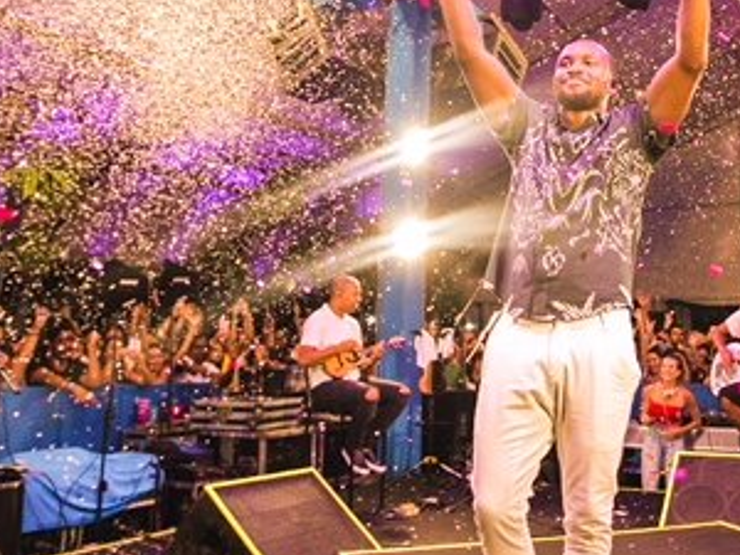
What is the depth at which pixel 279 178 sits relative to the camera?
14858 mm

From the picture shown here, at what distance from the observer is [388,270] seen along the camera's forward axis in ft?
30.2

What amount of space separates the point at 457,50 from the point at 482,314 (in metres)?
11.7

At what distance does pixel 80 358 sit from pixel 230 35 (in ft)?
15.4

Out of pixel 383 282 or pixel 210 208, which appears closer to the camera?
pixel 383 282

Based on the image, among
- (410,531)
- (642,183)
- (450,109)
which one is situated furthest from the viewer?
(450,109)

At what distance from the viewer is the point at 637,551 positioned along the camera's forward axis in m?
4.29

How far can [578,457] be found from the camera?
2466mm

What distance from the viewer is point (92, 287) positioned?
13671 millimetres

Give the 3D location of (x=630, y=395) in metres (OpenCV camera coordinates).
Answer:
(0.84, 0.38, 2.55)

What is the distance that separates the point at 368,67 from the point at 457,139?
1918 mm

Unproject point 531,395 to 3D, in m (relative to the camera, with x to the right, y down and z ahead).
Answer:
(0.50, 0.36, 2.48)

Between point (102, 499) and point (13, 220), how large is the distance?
8.99 feet

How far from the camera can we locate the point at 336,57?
1061 cm

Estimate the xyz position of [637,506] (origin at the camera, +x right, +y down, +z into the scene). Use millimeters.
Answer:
(2657, 2284, 7894)

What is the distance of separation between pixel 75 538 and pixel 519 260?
541cm

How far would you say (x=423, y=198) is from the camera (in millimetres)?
9308

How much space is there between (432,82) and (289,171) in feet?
15.4

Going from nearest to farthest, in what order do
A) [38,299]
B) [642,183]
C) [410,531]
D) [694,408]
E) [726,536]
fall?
1. [642,183]
2. [726,536]
3. [410,531]
4. [694,408]
5. [38,299]

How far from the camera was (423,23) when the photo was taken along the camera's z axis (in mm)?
9824

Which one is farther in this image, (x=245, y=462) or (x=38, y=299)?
(x=38, y=299)

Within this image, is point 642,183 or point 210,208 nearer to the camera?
point 642,183

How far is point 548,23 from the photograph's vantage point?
12.2 m
